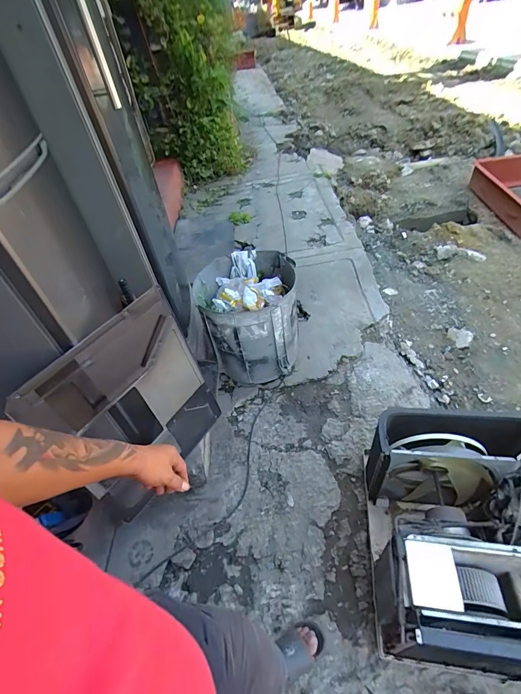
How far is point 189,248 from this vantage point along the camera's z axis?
2.726 metres

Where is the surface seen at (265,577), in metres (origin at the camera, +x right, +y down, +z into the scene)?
(0.018, 0.800, 1.190)

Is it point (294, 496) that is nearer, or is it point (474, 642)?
point (474, 642)

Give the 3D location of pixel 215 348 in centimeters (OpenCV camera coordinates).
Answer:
(-21.6, 0.7, 163.9)

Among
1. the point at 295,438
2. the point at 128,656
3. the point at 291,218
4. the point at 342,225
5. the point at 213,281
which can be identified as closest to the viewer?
the point at 128,656

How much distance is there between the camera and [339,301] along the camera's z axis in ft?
6.745

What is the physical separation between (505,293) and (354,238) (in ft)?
3.493

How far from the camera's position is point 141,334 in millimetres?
1071

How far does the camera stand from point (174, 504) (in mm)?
1340

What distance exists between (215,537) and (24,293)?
104.0 centimetres

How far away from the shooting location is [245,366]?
1636 millimetres

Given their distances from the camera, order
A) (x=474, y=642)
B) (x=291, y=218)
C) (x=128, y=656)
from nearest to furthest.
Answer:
(x=128, y=656)
(x=474, y=642)
(x=291, y=218)

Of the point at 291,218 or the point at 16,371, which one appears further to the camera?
the point at 291,218

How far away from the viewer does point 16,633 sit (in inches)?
6.09

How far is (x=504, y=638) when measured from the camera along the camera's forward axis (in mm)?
765

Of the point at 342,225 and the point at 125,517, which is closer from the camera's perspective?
the point at 125,517

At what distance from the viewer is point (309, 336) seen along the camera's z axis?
1957 millimetres

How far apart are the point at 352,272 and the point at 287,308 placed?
0.874 m

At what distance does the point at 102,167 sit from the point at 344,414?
1.437m

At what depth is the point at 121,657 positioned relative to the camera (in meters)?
0.209

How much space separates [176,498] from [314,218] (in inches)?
85.38

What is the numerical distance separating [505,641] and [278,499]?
2.523ft

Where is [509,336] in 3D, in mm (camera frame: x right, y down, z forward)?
(1509, -61, 2074)
